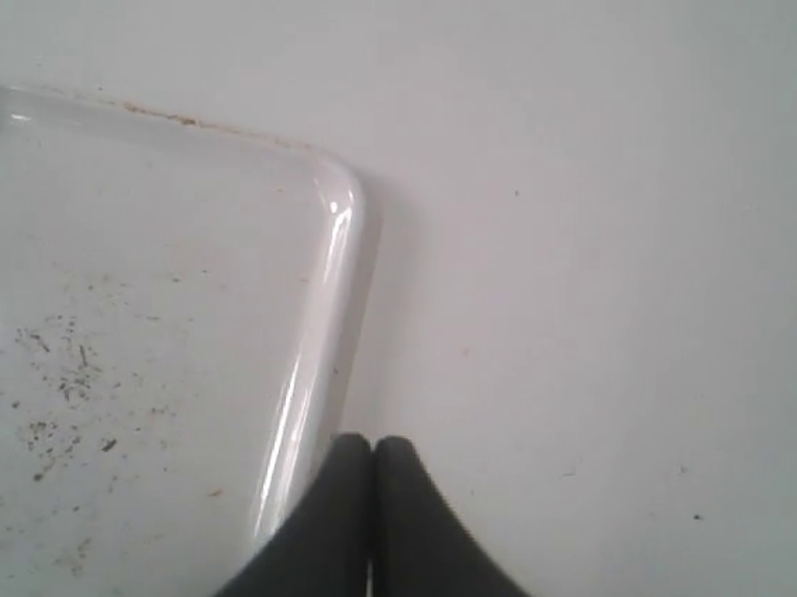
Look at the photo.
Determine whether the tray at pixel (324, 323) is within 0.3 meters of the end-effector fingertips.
Yes.

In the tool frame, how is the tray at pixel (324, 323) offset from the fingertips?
Left: 0.018 meters, then down: 0.037 meters, then forward: 0.171 meters.

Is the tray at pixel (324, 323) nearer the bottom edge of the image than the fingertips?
No.

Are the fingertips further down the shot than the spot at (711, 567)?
No.

